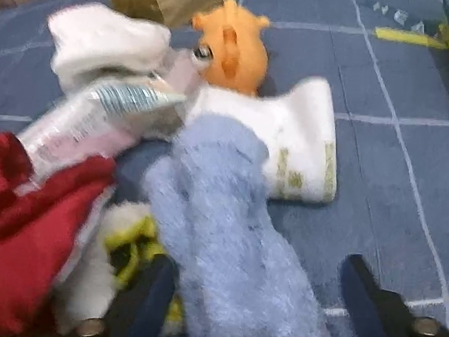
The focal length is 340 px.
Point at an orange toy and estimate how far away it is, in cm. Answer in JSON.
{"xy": [232, 51], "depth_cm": 18.8}
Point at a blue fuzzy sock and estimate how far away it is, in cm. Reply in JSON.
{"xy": [243, 256], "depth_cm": 10.5}
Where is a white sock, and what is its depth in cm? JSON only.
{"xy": [297, 141], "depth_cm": 16.5}
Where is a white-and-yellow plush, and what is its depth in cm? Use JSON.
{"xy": [128, 245], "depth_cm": 12.5}
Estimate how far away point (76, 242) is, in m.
0.09
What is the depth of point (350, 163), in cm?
19.4
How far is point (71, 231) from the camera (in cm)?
9.6
